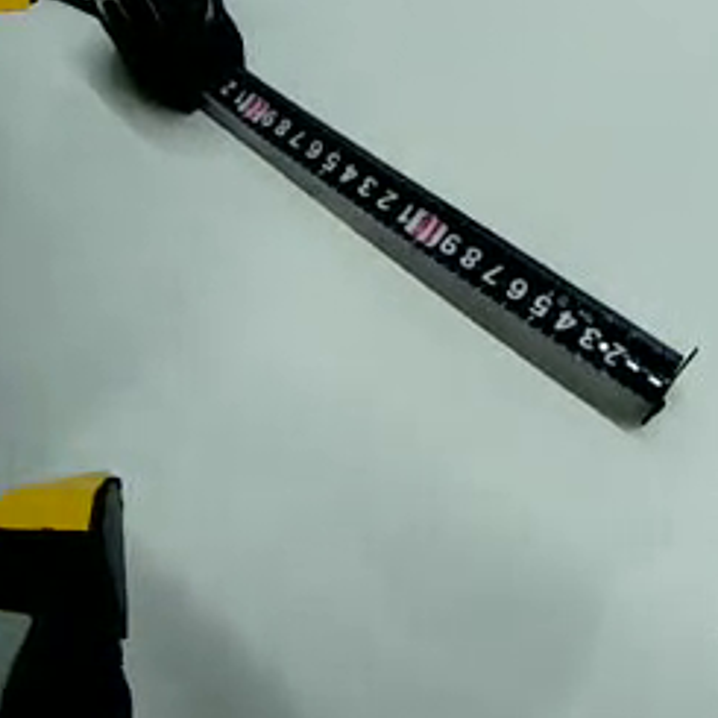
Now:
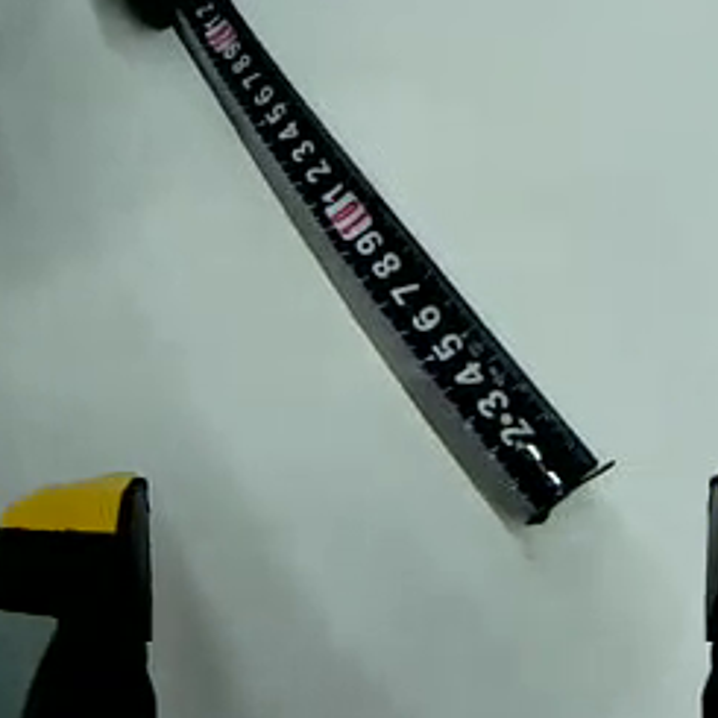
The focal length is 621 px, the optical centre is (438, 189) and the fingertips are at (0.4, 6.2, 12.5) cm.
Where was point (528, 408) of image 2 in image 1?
[618, 333]
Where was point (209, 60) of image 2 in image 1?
[250, 130]
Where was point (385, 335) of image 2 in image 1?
[492, 314]
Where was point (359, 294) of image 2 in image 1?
[459, 289]
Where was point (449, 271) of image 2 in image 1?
[516, 253]
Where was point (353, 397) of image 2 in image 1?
[474, 370]
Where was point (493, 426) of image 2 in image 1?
[596, 354]
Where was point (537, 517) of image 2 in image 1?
[653, 411]
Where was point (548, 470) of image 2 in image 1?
[648, 375]
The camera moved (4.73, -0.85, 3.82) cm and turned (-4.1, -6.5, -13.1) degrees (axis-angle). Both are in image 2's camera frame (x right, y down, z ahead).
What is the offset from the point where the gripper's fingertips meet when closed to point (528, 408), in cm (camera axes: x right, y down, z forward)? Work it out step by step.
Same point in image 1: (618, 333)
Lens distortion: small
With the camera's turn undone = (618, 333) rotated by (4.1, 6.5, 13.1) degrees = (659, 337)
Shift in x = 659 - 528 = 131 px
Pixels from centre = 659 - 438 = 221 px
Depth = (focal length * move right - pixels from centre * move ahead) / shift = (621 * 4.73 - 221 * 3.82) / 131 = (2937.33 - 844.22) / 131 = 2093.11 / 131 = 16.0 cm
Right of the camera: about 2.5 cm
Down from the camera: about 5.9 cm
Offset = (right, down, depth) - fingertips = (2.5, 5.9, 16.0) - (0.4, 6.2, 12.5) = (2.1, -0.3, 3.5) cm
Between the fingers? no
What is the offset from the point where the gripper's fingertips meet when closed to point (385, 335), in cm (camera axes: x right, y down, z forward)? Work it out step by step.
Same point in image 1: (492, 314)
Lens distortion: small
With the camera's turn undone = (492, 314) rotated by (4.1, 6.5, 13.1) degrees = (537, 287)
Shift in x = 537 - 385 = 152 px
Pixels from centre = 537 - 438 = 99 px
Depth = (focal length * move right - pixels from centre * move ahead) / shift = (621 * 4.73 - 99 * 3.82) / 152 = (2937.33 - 378.18) / 152 = 2559.15 / 152 = 16.8 cm
Right of the camera = (x - centre x) * depth / focal length = (385 - 438) * 16.8 / 621 = -1.4 cm
Down from the camera = (y - centre y) * depth / focal length = (335 - 189) * 16.8 / 621 = 3.9 cm
Offset = (right, down, depth) - fingertips = (-1.4, 3.9, 16.8) - (0.4, 6.2, 12.5) = (-1.8, -2.3, 4.3) cm
Between the fingers? no
